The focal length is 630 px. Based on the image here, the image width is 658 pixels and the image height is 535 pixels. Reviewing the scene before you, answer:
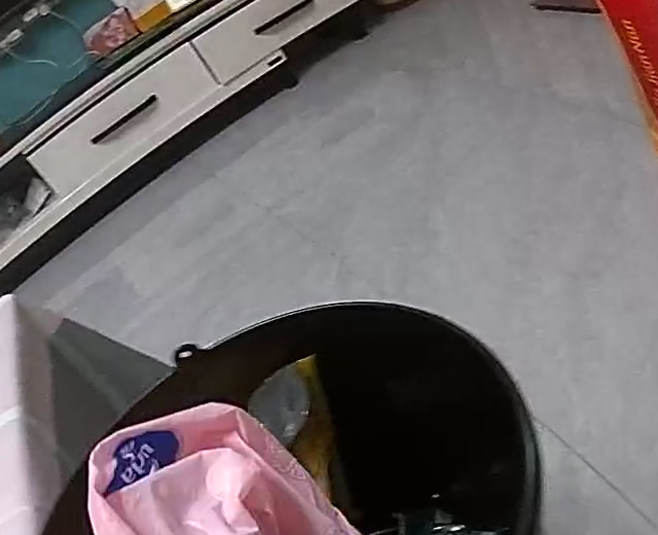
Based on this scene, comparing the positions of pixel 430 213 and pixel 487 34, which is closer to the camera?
pixel 430 213

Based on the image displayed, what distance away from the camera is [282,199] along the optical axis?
1.44 m

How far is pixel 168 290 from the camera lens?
4.471ft

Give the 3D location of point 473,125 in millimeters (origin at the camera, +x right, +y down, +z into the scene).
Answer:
(315, -313, 1325)

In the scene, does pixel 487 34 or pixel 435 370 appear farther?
pixel 487 34

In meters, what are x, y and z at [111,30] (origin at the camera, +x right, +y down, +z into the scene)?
(-0.688, -0.837, 1.969)

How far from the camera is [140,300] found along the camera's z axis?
1.38 meters

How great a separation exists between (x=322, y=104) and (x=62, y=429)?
1.51 m

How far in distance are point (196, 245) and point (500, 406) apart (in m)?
1.29

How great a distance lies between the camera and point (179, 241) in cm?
152.9

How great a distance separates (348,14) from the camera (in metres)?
2.11

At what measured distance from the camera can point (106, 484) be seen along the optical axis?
0.375ft

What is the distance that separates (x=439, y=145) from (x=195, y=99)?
2.968 ft

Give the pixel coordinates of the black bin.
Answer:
(509, 447)

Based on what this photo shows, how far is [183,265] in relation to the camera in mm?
1412

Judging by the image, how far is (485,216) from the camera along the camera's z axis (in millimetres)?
1060

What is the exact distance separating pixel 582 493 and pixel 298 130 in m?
1.33

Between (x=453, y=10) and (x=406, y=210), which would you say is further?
(x=453, y=10)
